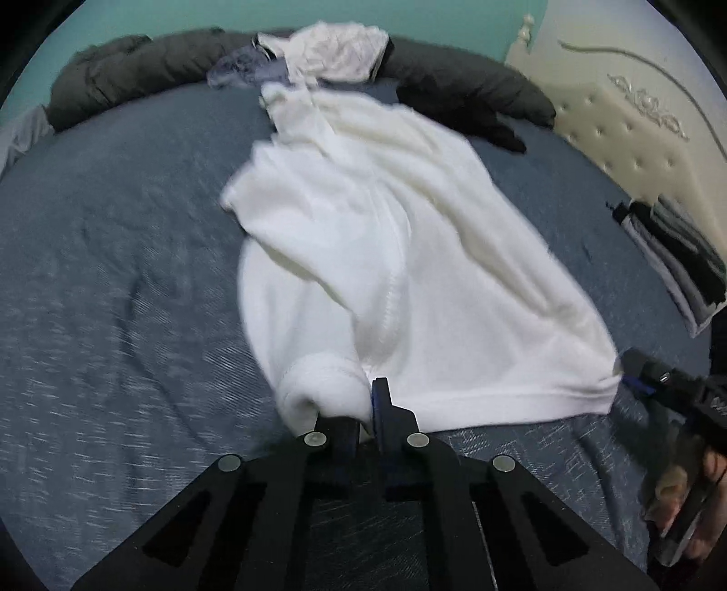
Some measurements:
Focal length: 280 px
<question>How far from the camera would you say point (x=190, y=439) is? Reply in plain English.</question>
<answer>10.5 cm, roughly.</answer>
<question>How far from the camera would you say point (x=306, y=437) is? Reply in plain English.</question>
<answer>8.4 cm, roughly.</answer>
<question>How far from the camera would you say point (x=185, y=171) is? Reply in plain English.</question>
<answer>20.6 cm, roughly.</answer>
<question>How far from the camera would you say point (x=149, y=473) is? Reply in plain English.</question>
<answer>8.8 cm, roughly.</answer>
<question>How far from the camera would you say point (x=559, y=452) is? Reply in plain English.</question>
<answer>13.4 cm, roughly.</answer>
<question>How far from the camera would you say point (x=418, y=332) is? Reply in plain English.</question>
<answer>15.5 cm, roughly.</answer>
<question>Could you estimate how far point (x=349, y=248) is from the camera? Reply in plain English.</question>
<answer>About 15.9 cm.</answer>
